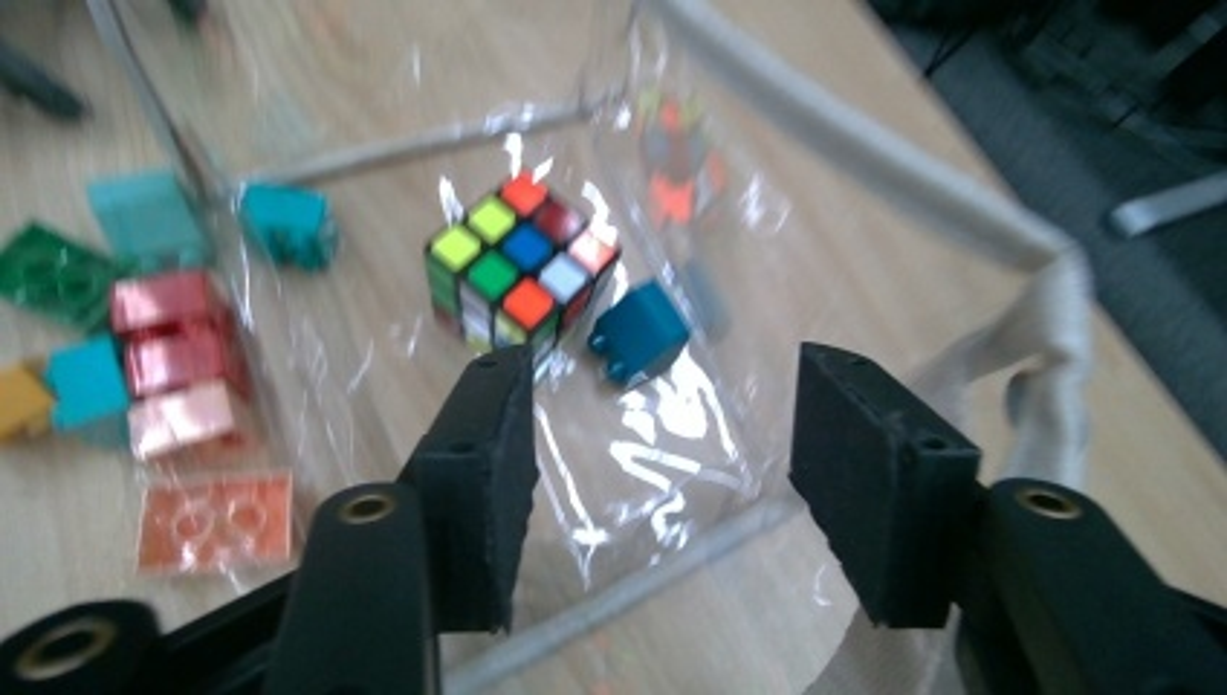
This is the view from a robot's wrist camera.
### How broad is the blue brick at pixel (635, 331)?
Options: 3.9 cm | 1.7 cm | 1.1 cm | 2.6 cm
3.9 cm

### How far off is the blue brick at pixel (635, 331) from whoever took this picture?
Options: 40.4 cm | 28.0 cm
28.0 cm

